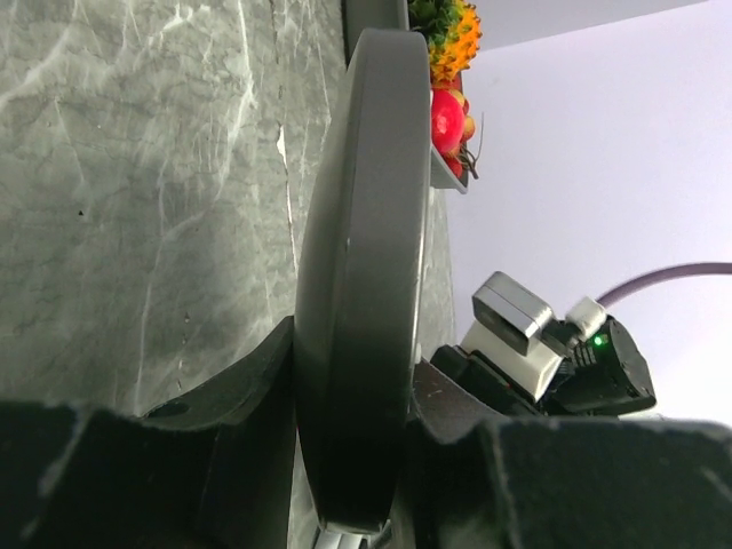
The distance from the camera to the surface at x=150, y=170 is 183 mm.
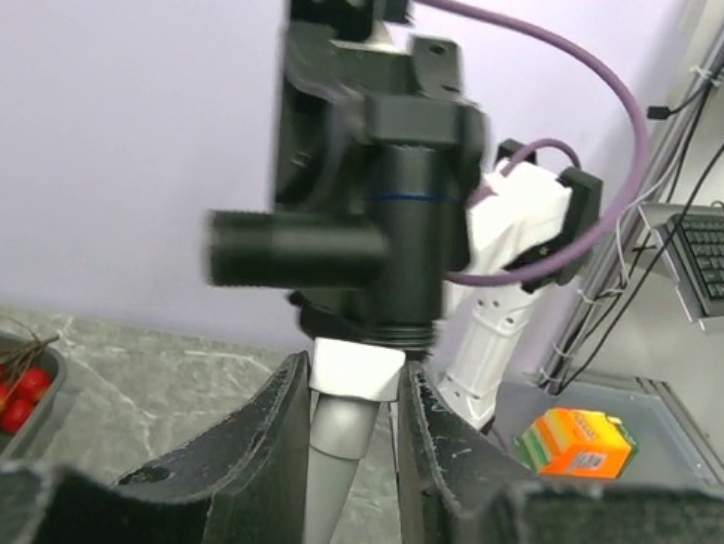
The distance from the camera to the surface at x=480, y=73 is 814 mm.
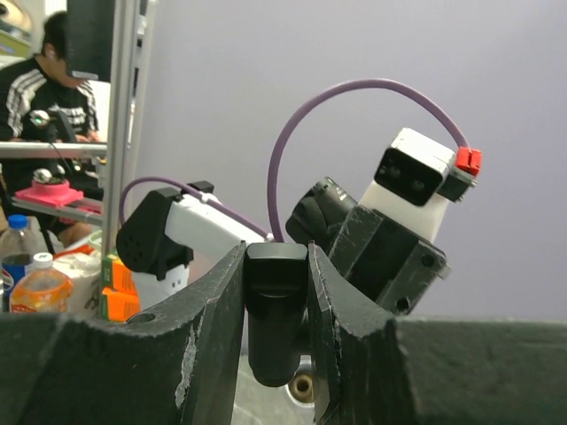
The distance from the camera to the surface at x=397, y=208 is 249 mm.
